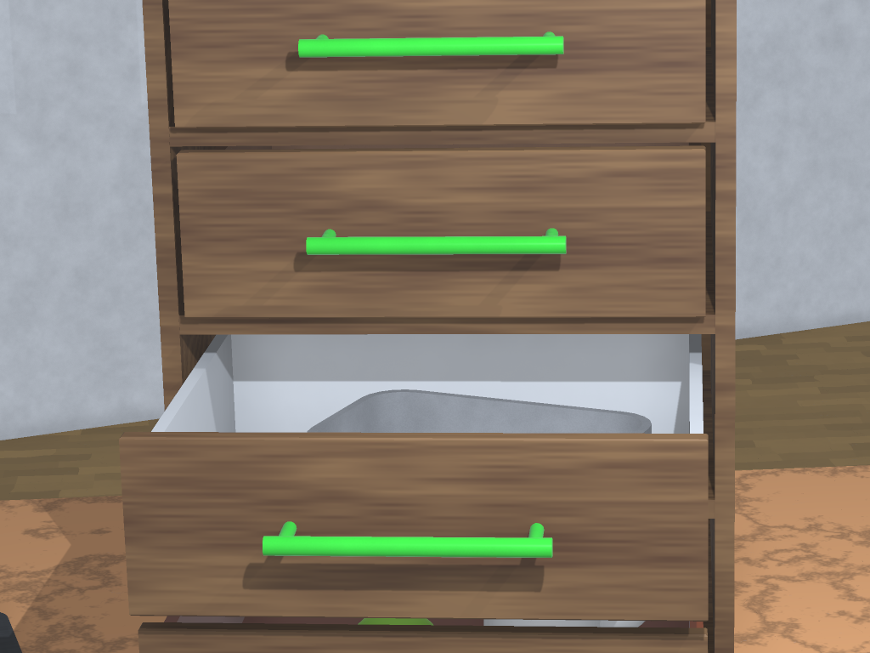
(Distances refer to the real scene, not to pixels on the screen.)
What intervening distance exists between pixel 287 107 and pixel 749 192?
13.205 ft

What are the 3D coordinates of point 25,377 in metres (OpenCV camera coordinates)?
(-0.799, 0.100, 5.034)

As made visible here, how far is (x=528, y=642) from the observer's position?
1.487 m

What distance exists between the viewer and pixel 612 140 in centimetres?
160.7

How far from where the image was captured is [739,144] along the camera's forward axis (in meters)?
5.520

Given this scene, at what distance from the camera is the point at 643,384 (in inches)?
68.59

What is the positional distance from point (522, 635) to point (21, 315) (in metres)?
3.623

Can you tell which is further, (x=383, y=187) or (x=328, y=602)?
(x=383, y=187)

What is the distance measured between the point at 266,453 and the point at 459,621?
38.4 cm

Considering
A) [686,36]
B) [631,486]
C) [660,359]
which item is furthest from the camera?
[660,359]

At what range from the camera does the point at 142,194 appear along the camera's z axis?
16.534 feet

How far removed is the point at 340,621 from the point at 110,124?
3285 millimetres

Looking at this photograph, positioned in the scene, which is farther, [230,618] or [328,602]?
[230,618]

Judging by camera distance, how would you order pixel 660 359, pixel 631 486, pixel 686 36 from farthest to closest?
1. pixel 660 359
2. pixel 686 36
3. pixel 631 486

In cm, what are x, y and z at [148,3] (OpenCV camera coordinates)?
(-17.9, -20.1, 161.2)

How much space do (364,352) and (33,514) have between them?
0.455m

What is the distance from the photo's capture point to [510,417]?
5.312 feet

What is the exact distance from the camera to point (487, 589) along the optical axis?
1460mm

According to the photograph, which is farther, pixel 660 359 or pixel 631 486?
pixel 660 359

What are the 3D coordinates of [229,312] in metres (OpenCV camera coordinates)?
(-0.131, -0.009, 1.647)

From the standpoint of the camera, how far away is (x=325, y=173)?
5.306 ft

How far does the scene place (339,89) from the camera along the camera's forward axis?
1603 mm

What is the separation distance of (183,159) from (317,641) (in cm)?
32.6
